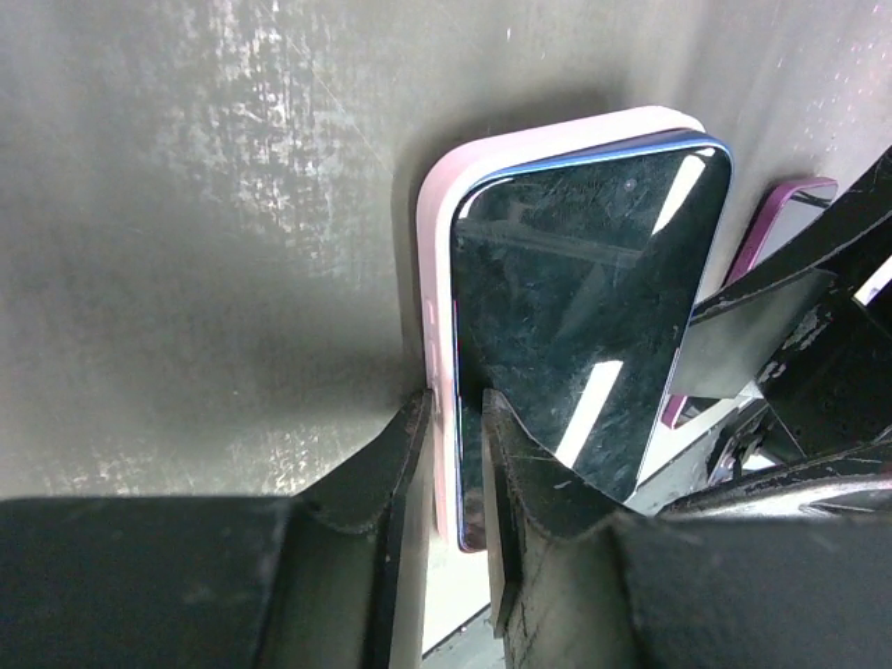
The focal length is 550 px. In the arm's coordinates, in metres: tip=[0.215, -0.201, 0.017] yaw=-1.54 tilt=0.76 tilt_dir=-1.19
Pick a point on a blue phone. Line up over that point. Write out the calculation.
Blue phone: pixel (580, 250)
Going straight down, the gripper lands at: (456, 405)
Error right in the picture ~ 0.024 m
Error up in the picture ~ 0.045 m
Picture right, in the arm's axes = (cos(yaw), sin(yaw)) = (cos(-1.54), sin(-1.54)) = (0.031, -1.000)
Picture up, in the arm's axes = (-sin(yaw), cos(yaw)) = (1.000, 0.031)
Move = error right * picture right + error up * picture up = 0.024 * (0.031, -1.000) + 0.045 * (1.000, 0.031) = (0.046, -0.023) m
Goal = tip + move = (0.215, -0.201) + (0.046, -0.023) = (0.261, -0.224) m
Distance to move = sqrt(0.046**2 + (-0.023)**2) = 0.051 m
Lined up to begin with (within 0.02 m)? 0.051 >= 0.02, so no
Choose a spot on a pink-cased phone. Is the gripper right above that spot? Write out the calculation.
Pink-cased phone: pixel (468, 163)
Going straight down, the gripper lands at: (456, 405)
Error right in the picture ~ 0.000 m
Error up in the picture ~ 0.068 m
Picture right, in the arm's axes = (cos(yaw), sin(yaw)) = (cos(-1.54), sin(-1.54)) = (0.031, -1.000)
Picture up, in the arm's axes = (-sin(yaw), cos(yaw)) = (1.000, 0.031)
Move = error right * picture right + error up * picture up = 0.000 * (0.031, -1.000) + 0.068 * (1.000, 0.031) = (0.068, 0.002) m
Goal = tip + move = (0.215, -0.201) + (0.068, 0.002) = (0.283, -0.199) m
Distance to move = sqrt(0.068**2 + 0.002**2) = 0.068 m
Lined up (within 0.02 m)? 0.068 >= 0.02, so no
